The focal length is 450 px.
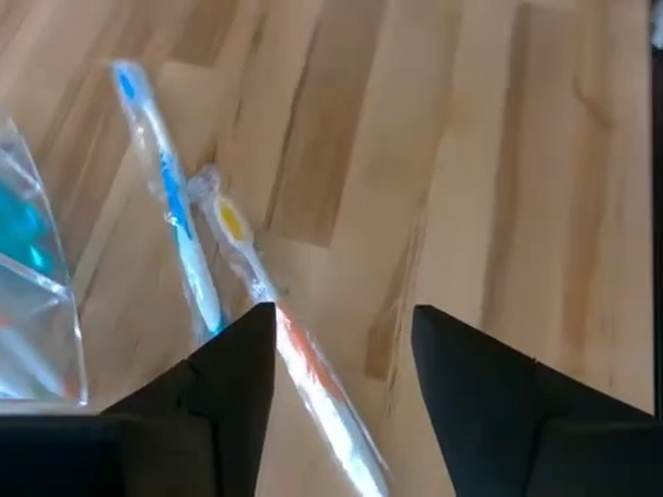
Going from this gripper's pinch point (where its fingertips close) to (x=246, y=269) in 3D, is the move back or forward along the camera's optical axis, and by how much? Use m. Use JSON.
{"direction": "forward", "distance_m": 0.135}

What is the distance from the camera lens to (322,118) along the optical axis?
0.283 metres

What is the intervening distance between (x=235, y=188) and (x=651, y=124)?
0.884ft

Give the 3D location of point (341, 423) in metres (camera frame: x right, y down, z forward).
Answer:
(0.005, 0.085, 0.217)

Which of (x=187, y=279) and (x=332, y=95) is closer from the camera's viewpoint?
(x=187, y=279)

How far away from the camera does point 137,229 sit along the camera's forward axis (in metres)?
0.250

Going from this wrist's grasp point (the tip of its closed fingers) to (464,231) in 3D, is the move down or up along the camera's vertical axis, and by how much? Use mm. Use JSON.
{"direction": "up", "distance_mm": 30}

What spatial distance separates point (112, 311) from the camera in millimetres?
233

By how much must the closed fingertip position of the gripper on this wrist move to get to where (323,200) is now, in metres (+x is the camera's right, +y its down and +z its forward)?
(-0.008, -0.048, 0.155)

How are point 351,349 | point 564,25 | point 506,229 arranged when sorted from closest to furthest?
point 351,349, point 506,229, point 564,25

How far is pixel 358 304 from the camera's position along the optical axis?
246 millimetres

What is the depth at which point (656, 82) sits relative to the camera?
0.313 m

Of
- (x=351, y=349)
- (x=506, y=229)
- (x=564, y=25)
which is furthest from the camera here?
(x=564, y=25)

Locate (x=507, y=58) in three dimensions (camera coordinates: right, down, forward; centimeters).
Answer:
(11.8, -12.8, 31.0)

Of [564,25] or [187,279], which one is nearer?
[187,279]

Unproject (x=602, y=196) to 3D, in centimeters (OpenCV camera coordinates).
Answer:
(16.3, -3.1, 28.1)

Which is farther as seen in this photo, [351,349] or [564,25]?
[564,25]

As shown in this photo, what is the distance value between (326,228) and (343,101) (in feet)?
0.290

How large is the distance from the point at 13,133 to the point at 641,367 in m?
0.386

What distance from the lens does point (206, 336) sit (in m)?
0.233

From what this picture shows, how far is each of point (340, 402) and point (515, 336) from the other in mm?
102

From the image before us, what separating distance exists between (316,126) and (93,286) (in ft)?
0.531

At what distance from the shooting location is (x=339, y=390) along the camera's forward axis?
22.9cm

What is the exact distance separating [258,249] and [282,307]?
3.7 cm

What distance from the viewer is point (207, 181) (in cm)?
26.0

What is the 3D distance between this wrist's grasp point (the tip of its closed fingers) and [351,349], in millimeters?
132

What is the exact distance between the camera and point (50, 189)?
0.832 ft
